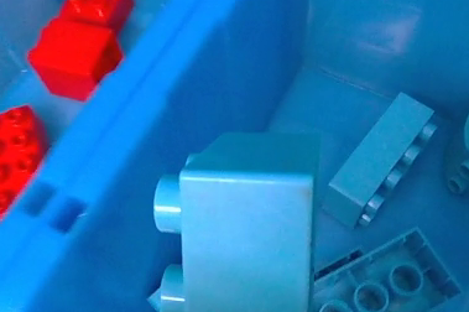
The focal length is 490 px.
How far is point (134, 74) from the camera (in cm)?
15.7
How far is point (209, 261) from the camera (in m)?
0.071
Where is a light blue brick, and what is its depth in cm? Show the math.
Location: (399, 136)
Opposite edges: (338, 218), (420, 104)
Span in the image = √((420 - 338)² + (218 - 104)²) = 140 px
Actual span ≈ 6.9 cm
Depth = focal length × actual span / span in the image = 490 × 6.9 / 140 = 24.1 cm
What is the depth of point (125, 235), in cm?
16.4
